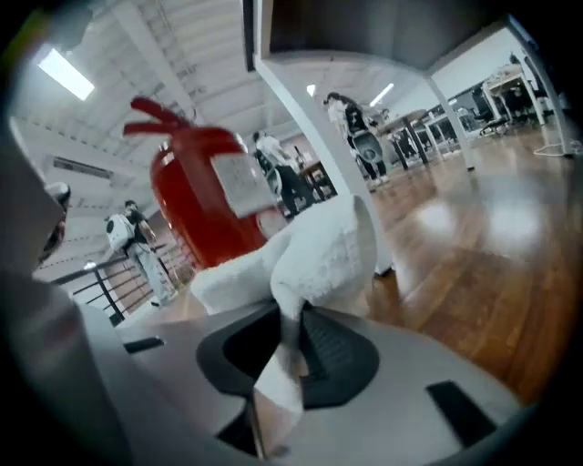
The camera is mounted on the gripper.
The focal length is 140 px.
The spot at (335, 108) lies at roughly 1.41 metres from the camera.
The segment joining the spot at (379, 302) and the spot at (352, 123) has a length of 1.98 metres.
Of the spot at (252, 106) and the spot at (311, 127), the shallower in depth is the spot at (311, 127).
Looking through the camera, the spot at (352, 123) is about 1.38 metres away.
Checking the spot at (257, 112) against the spot at (379, 302), the one with less depth is the spot at (379, 302).
Straight-line distance, the spot at (335, 108) to the spot at (311, 127): 1.88 metres.
The vector from the spot at (257, 112) to the spot at (199, 119) has a length of 1.64 metres.
The spot at (199, 119) lies at roughly 1.88 metres from the camera.
